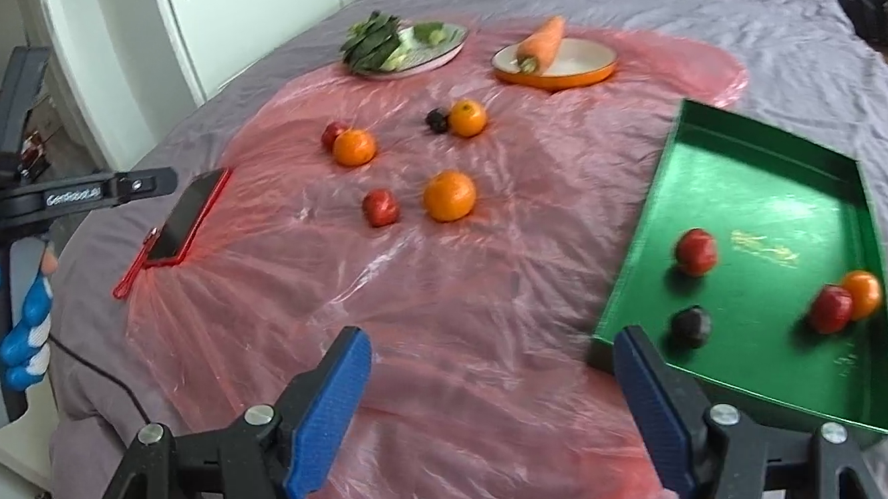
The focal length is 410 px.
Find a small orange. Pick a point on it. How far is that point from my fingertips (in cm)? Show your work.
Where the fingertips would meet: pixel (495, 336), depth ~ 12.9 cm
Small orange: pixel (450, 195), depth ~ 33.6 cm
Ahead = object depth - fingertip depth = 33.6 - 12.9 = 20.7 cm
Right of the fingertips ~ -3.5 cm
Down from the fingertips ~ -5.9 cm
Distance = sqrt(ahead**2 + right**2 + down**2) = sqrt(20.7**2 + (-3.5)**2 + (-5.9)**2) = 21.8 cm
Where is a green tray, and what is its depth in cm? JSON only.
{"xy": [784, 204], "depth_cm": 31.0}
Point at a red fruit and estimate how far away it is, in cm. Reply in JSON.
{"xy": [695, 252], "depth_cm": 25.7}
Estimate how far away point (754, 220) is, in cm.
30.1
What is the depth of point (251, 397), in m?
0.23
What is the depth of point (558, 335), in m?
0.25
